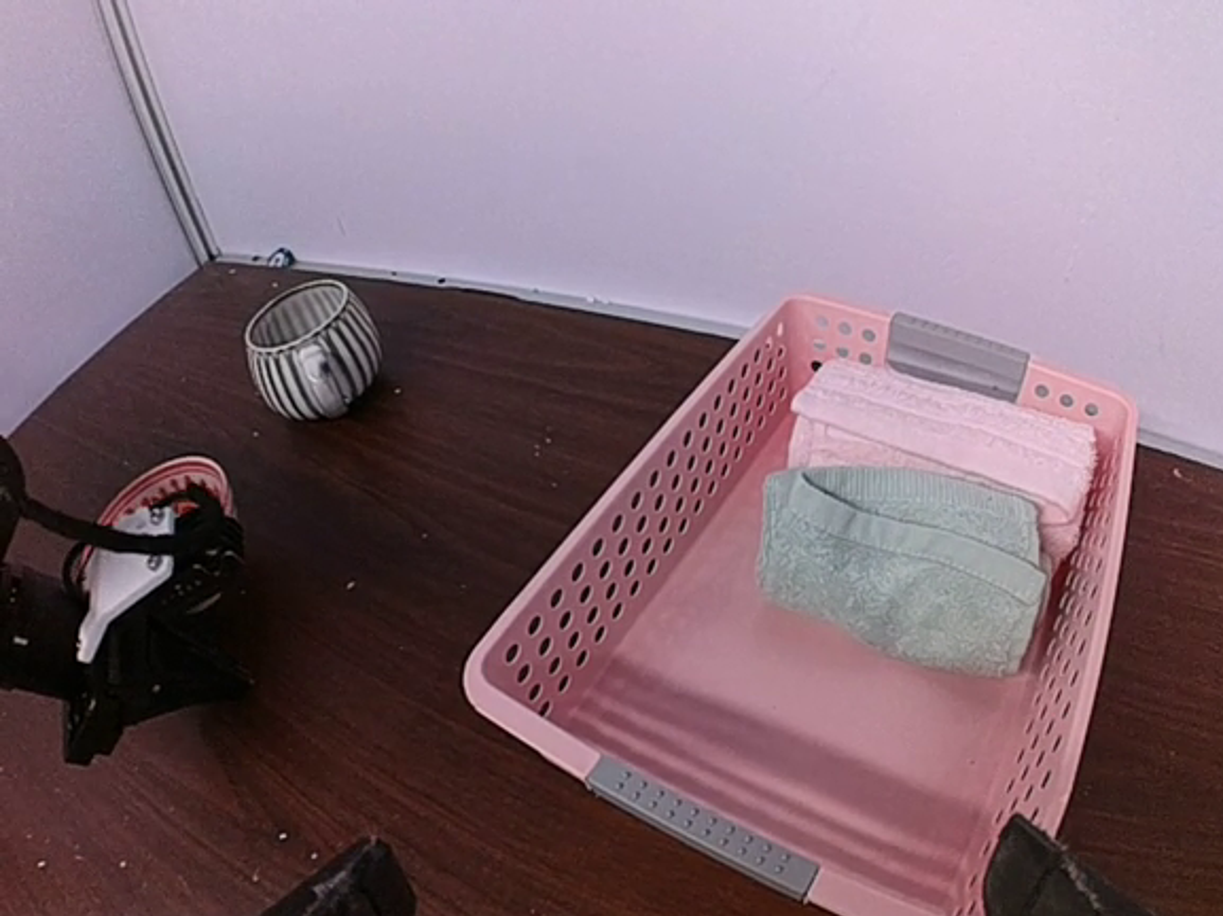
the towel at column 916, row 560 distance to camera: 30.5 centimetres
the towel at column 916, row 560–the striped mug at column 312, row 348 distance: 39.6 centimetres
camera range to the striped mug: 43.1 centimetres
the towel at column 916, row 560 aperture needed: 8.4 centimetres
